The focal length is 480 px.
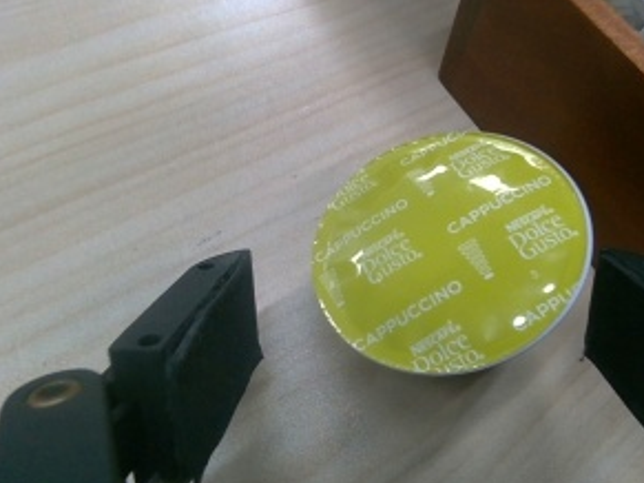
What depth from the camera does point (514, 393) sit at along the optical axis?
0.11 meters

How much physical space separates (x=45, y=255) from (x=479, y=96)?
123 millimetres

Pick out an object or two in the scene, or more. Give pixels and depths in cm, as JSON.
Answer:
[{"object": "yellow-green capsule", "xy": [454, 249], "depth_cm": 8.2}]

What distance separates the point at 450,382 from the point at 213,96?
0.341 ft

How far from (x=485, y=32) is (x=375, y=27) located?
4.7 cm

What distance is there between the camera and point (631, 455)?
107 mm

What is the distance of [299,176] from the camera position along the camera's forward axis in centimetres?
13.5

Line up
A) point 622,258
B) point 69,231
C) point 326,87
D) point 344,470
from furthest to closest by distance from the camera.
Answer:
point 326,87, point 69,231, point 344,470, point 622,258

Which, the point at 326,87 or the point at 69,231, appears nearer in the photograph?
the point at 69,231

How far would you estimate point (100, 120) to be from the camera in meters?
0.14

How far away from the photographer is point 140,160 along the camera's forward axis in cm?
13.6

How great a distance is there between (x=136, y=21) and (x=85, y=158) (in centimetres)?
5.1

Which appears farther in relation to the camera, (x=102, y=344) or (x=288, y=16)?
(x=288, y=16)

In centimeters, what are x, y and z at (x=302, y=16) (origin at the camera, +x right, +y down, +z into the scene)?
(-0.6, -7.4, 16.0)

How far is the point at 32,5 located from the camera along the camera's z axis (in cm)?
15.7

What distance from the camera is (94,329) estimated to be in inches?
4.64

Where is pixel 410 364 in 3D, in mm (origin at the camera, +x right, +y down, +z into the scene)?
(16, 22, 85)

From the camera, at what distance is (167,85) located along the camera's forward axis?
0.15 m
